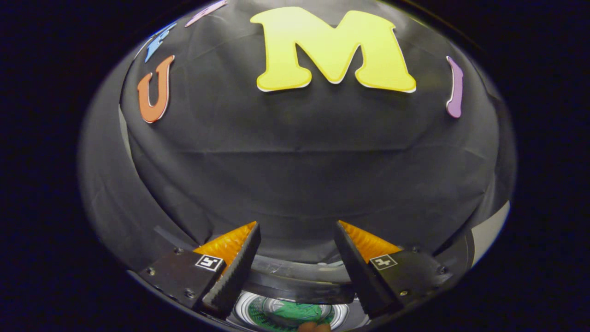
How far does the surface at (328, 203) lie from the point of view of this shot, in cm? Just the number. 46.5
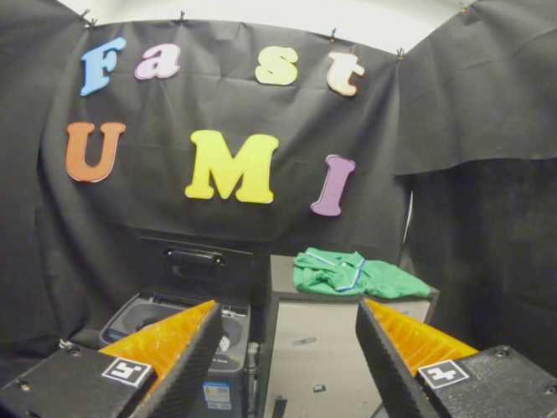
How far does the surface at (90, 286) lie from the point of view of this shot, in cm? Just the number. 104.3
